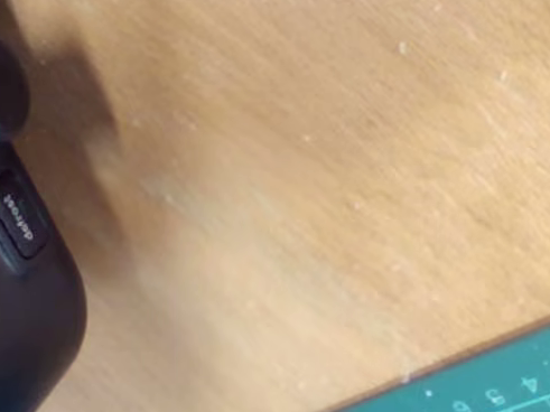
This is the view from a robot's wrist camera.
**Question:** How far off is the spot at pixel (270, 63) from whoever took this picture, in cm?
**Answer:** approx. 30.1cm

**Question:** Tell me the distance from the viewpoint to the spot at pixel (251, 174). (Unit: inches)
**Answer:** approx. 12.8in

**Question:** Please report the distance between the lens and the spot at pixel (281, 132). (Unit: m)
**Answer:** approx. 0.312m

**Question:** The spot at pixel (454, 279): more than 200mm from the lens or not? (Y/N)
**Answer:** Y

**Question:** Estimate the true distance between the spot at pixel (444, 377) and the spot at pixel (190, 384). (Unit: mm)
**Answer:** approx. 120mm

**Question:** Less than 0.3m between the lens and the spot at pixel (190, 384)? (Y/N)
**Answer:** N

